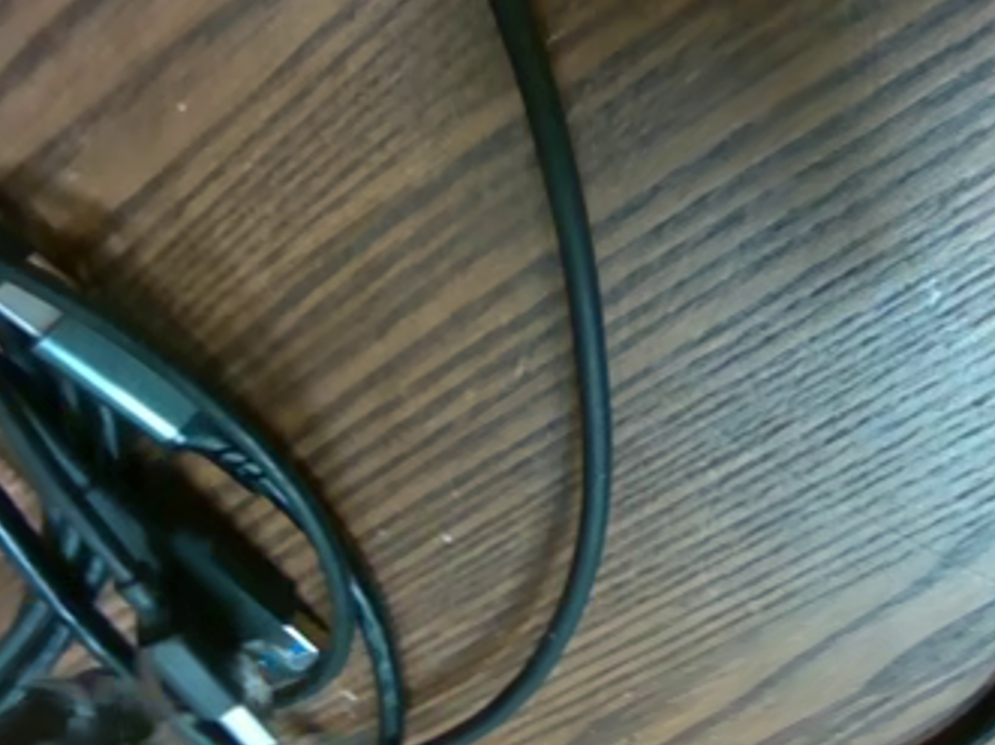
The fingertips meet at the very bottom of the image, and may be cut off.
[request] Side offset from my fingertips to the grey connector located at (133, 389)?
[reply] Left 6.7 cm.
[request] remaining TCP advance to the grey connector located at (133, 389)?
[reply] Approximately 4.4 cm.
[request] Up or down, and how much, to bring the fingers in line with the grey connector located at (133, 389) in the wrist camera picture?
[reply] Up 1.5 cm.
